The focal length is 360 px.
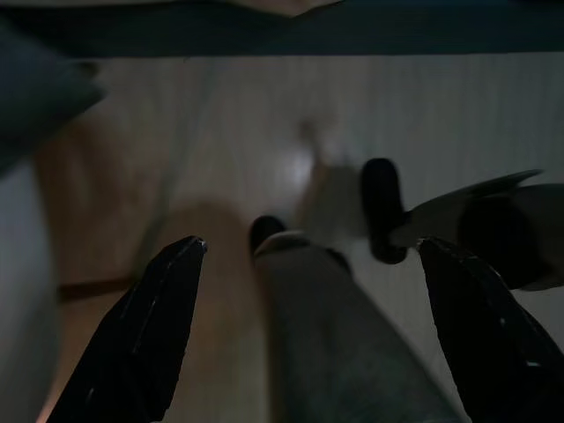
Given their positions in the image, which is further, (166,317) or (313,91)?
(313,91)

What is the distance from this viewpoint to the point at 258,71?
1.925 ft

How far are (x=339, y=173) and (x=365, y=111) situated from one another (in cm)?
11.4

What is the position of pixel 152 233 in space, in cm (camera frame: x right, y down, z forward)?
(-22.3, 4.2, 59.9)

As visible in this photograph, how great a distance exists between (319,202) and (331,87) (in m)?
0.20

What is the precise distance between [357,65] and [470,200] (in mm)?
341

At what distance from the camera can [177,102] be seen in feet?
1.89

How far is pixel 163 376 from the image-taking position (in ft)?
0.26

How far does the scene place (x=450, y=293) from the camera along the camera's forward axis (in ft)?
0.30

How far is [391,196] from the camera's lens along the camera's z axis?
0.61 meters

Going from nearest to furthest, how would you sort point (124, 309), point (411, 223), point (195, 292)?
point (124, 309) < point (195, 292) < point (411, 223)

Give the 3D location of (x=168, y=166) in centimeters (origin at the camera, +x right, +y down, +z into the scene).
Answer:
(-19.2, -7.0, 58.9)

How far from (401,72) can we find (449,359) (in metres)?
0.62

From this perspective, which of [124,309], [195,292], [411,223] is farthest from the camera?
[411,223]

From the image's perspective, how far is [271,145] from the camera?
23.87 inches

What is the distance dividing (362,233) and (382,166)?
0.403 ft

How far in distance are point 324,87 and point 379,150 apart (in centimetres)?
14.4

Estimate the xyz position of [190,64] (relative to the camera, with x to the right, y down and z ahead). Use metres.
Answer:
(-0.151, -0.228, 0.569)

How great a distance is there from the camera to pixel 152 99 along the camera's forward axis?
0.57 metres

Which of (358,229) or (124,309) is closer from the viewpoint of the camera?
(124,309)

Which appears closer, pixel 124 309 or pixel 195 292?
pixel 124 309

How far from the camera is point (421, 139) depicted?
2.105 feet

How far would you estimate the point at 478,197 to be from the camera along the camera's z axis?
356mm
